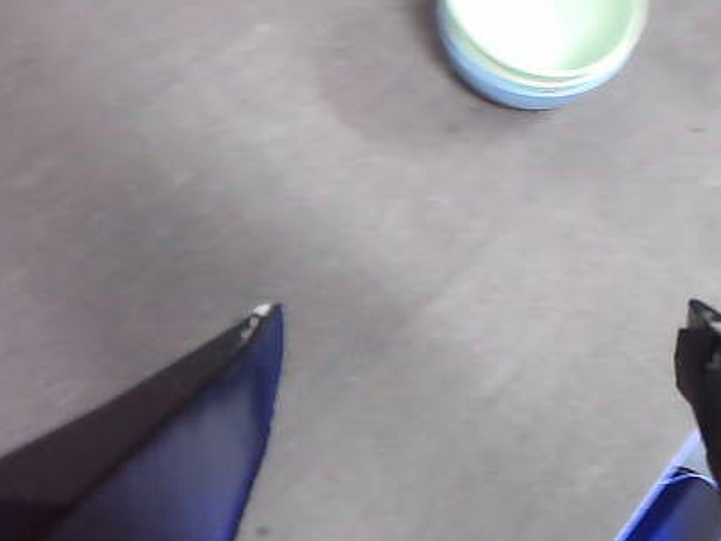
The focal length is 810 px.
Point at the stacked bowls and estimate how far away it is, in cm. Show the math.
Pixel: (541, 4)
Endpoints: (436, 5), (646, 5)
Span in the image = 646 - 436 = 210 px
Physical span ≈ 15.2 cm
Depth = focal length × physical span / span in the image = 810 × 15.2 / 210 = 58.6 cm
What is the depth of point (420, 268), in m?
0.54
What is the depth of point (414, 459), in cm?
48.0
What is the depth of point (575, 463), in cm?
49.0
